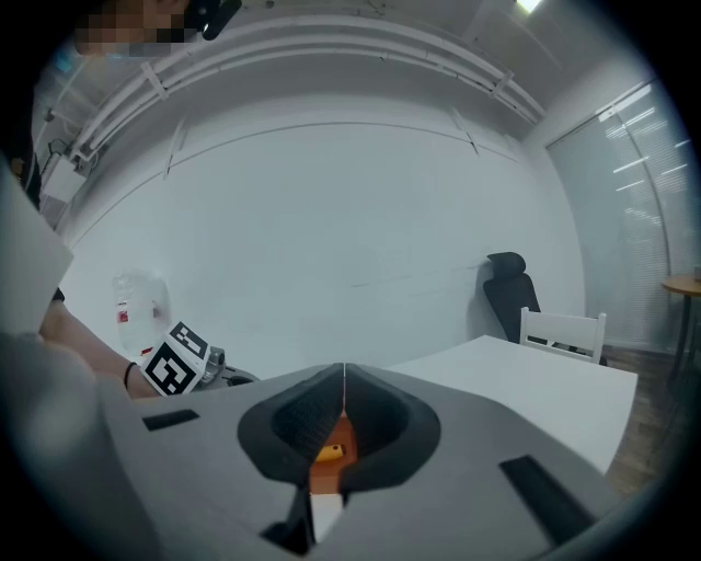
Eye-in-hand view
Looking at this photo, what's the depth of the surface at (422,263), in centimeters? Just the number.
86.3
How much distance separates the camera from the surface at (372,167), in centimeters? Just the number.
86.8
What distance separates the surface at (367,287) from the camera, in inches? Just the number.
32.1
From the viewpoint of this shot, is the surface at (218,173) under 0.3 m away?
no
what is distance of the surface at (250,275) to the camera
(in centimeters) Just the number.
74.9
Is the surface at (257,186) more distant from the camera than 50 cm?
yes
